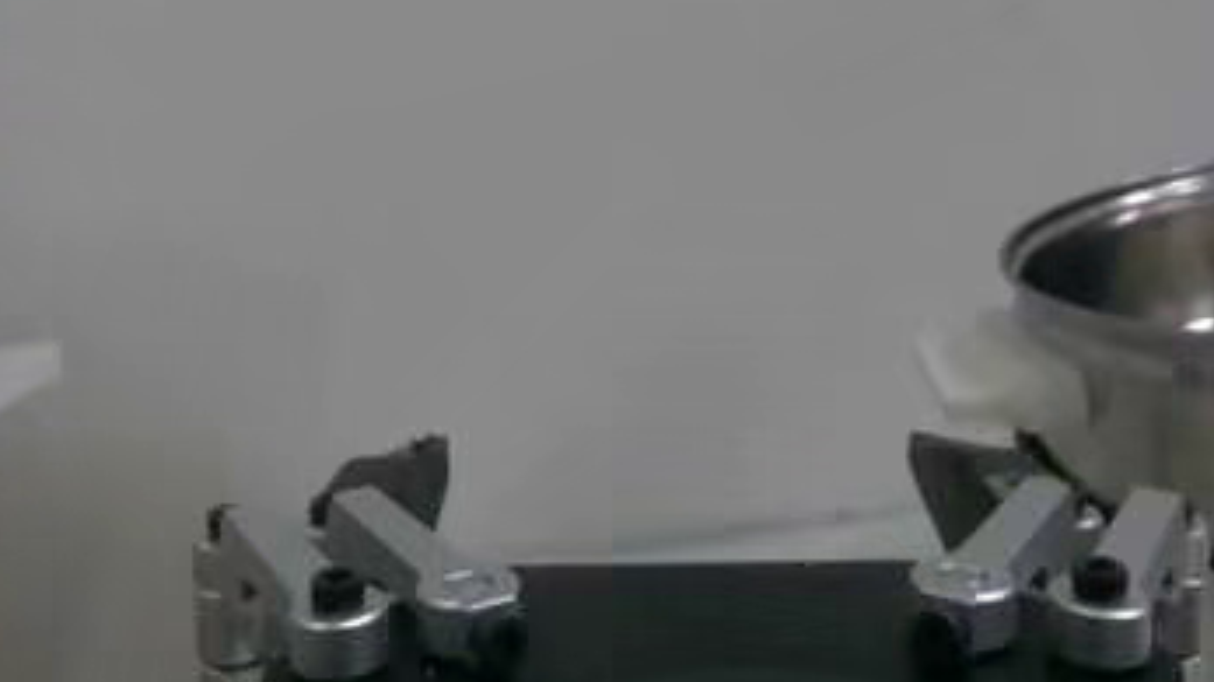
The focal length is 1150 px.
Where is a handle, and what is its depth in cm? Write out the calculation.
Pixel: (1005, 386)
Edge pixels: (936, 398), (1063, 362)
Apparent span = √((1063 − 936)² + (398 − 362)²) = 132 px
Actual span ≈ 4.3 cm
Distance from the camera = focal length × actual span ÷ apparent span = 1150 × 4.3 ÷ 132 = 37.5 cm
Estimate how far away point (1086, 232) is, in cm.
50.1
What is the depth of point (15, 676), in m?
0.826
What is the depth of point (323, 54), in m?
0.719
